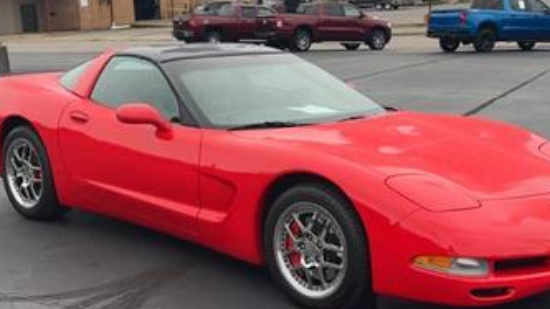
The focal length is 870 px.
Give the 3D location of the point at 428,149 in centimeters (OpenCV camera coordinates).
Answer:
(82, -3, 471)

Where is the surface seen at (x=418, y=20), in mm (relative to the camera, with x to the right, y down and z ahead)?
(7879, -7340, 48342)

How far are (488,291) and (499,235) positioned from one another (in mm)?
261

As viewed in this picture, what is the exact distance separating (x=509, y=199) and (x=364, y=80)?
42.4 ft

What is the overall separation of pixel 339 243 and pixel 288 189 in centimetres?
43

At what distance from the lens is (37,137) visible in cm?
616

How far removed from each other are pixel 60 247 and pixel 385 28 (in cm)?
2368

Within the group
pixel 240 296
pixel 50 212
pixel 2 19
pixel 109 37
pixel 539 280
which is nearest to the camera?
pixel 539 280

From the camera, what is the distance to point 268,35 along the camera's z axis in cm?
2804

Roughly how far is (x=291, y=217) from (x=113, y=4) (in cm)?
5536

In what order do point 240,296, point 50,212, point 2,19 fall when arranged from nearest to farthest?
point 240,296
point 50,212
point 2,19

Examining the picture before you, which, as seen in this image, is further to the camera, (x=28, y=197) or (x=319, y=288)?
(x=28, y=197)

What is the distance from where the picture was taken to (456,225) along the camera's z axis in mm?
4008

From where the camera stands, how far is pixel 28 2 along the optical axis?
5517cm

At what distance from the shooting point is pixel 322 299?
14.5 ft

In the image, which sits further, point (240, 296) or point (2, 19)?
point (2, 19)

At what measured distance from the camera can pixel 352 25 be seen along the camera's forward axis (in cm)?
2821

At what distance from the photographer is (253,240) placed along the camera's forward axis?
4.72 metres

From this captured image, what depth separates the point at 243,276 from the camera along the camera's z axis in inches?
201

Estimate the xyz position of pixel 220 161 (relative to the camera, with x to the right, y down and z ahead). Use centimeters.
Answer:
(-30, 4, 482)

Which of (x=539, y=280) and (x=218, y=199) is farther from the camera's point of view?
(x=218, y=199)

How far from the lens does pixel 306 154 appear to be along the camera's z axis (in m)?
4.52

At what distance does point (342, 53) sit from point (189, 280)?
21.9 m
